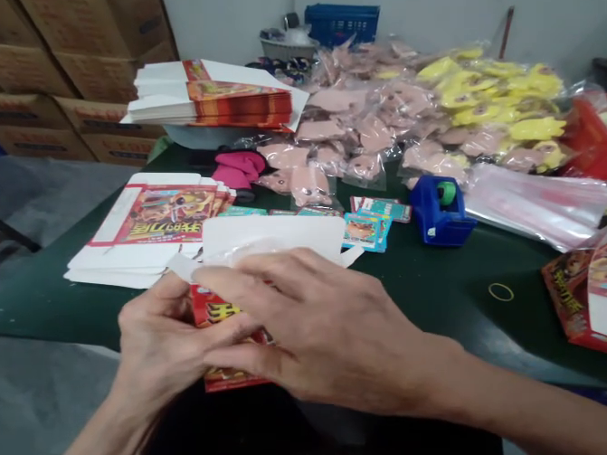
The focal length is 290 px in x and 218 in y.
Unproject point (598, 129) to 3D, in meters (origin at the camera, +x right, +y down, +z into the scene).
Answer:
(0.541, -0.238, 0.497)

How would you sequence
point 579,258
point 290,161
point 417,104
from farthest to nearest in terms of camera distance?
point 417,104 > point 290,161 > point 579,258

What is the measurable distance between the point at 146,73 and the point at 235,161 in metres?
0.325

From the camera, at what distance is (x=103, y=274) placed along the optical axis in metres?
0.339

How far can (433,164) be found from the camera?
0.561 m

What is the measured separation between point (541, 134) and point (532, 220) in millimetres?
366

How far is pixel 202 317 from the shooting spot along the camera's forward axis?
187 mm

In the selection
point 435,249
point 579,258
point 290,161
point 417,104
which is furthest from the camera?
point 417,104

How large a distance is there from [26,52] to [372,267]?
1.715 metres

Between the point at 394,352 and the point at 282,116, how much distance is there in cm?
51.2

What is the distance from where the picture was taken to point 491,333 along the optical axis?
0.306 metres

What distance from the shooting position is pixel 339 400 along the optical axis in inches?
4.72

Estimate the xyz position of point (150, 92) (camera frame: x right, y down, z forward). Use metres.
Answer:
(-0.245, -0.289, 0.505)

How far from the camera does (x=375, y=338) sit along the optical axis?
119mm

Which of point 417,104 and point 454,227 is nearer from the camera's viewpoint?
point 454,227

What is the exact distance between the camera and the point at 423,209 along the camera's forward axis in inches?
17.53

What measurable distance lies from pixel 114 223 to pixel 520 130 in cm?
82.8

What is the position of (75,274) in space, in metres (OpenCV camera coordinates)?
(-0.256, 0.072, 0.342)

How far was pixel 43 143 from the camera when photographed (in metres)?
1.825

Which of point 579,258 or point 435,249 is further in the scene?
point 435,249

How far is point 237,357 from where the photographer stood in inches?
5.49

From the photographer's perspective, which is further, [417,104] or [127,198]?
[417,104]

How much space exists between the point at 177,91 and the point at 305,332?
568mm
